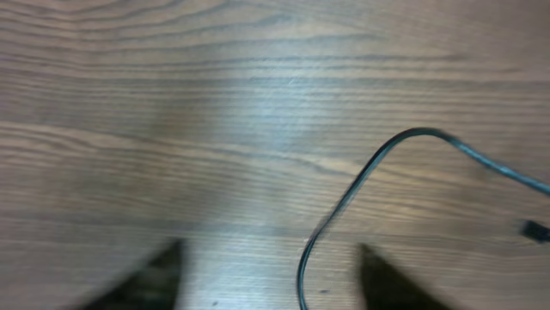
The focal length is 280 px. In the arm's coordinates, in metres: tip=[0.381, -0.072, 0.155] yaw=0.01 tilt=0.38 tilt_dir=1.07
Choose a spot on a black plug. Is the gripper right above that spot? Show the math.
Black plug: at (535, 232)
Spot straight below the gripper: (240, 169)
Offset right in the image: about 0.350 m
Offset up in the image: about -0.083 m
Image right, in the arm's axes = (cos(yaw), sin(yaw)) = (cos(0.01), sin(0.01)) = (1.000, 0.010)
Image up, in the arm's axes = (-sin(yaw), cos(yaw)) = (-0.010, 1.000)
Move = offset right * image right + offset up * image up = 0.350 * (1.000, 0.010) + (-0.083) * (-0.010, 1.000) = (0.351, -0.080) m
New position = tip + move = (0.381, -0.072) + (0.351, -0.080) = (0.732, -0.152) m
Length of the move = sqrt(0.351^2 + (-0.080)^2) = 0.360 m
Lined up (within 0.02 m)? 0.360 >= 0.02, so no
